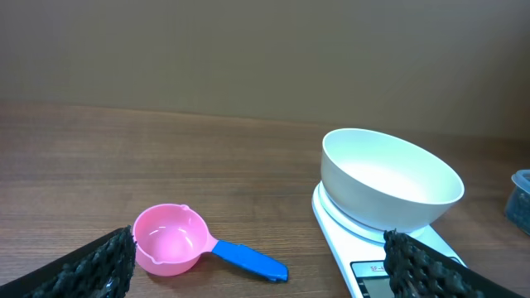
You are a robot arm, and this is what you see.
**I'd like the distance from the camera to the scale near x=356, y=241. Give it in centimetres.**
approximately 31.0 cm

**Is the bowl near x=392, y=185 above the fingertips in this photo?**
yes

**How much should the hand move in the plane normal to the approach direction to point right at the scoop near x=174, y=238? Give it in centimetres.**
9.9 cm left, 14.2 cm down

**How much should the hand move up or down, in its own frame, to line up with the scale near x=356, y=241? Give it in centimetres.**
16.0 cm down

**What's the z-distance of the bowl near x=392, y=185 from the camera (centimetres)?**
approximately 38.5 cm

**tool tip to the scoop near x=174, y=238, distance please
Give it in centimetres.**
approximately 22.7 cm

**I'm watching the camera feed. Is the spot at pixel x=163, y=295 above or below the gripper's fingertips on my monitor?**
below

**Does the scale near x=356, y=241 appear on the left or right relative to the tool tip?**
right

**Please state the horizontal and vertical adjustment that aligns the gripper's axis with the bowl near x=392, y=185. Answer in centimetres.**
18.3 cm right, 14.4 cm down

